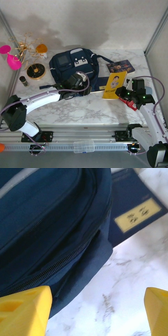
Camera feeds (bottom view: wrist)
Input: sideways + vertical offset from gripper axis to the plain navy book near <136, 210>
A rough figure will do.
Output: right 3 inches, up 1 inch
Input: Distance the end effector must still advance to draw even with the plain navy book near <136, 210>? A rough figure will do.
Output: approx. 8 inches
